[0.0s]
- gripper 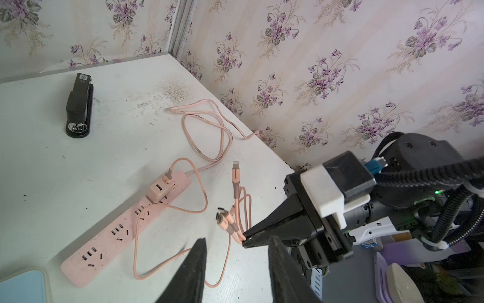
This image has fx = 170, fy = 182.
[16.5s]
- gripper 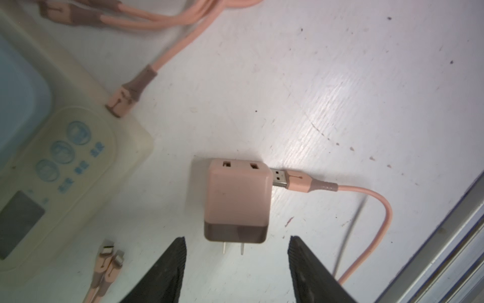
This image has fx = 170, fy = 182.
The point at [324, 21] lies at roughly 10.6cm from the camera.
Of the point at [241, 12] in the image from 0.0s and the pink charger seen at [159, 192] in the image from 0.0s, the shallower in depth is the pink charger seen at [159, 192] in the image from 0.0s.
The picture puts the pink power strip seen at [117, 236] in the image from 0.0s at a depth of 28.1cm.
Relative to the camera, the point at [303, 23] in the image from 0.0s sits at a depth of 52.7cm.
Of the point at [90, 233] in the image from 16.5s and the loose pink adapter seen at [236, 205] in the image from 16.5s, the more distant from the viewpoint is the point at [90, 233] in the image from 16.5s.
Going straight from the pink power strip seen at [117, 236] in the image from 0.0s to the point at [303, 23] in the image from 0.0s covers 68.8cm.
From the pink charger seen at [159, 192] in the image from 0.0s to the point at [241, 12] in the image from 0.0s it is 59.8cm.
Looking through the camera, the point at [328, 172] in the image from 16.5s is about 12.9cm away.
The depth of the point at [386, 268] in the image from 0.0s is 63.3cm.
